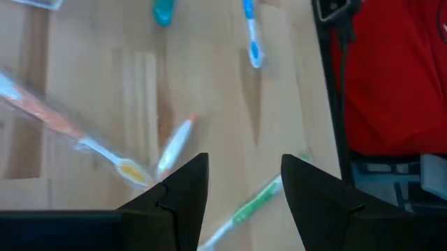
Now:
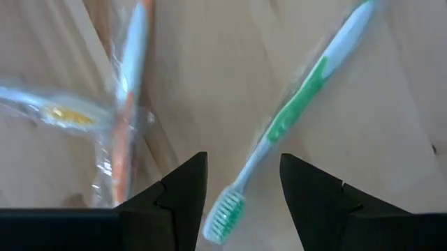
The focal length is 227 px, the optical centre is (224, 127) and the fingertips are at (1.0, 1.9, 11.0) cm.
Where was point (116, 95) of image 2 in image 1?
[157, 168]
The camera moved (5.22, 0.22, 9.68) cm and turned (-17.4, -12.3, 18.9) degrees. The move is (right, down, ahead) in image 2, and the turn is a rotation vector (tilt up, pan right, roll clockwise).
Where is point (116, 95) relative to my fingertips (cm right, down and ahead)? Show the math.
Same point in image 1: (157, 168)
Lens distortion: small
With the camera's turn undone = (157, 168) rotated by (17.4, 12.3, -18.9) degrees = (213, 110)
Disparity in x = 213 - 116 = 97 px
Pixels from centre = 213 - 224 = -11 px
Depth = (focal length * move right - pixels from centre * move ahead) / disparity = (227 * 5.22 - (-11) * 9.68) / 97 = (1184.94 - (-106.48)) / 97 = 1291.42 / 97 = 13.3 cm
Right of the camera = (x - centre x) * depth / focal length = (116 - 224) * 13.3 / 227 = -6.3 cm
Down from the camera = (y - centre y) * depth / focal length = (95 - 127) * 13.3 / 227 = -1.9 cm
From the fingertips = (right, down, depth) - fingertips = (-6.3, -1.9, 13.3) - (1.0, 1.9, 11.0) = (-7.3, -3.8, 2.3) cm
If I closed now, would that point be between the fingertips? no
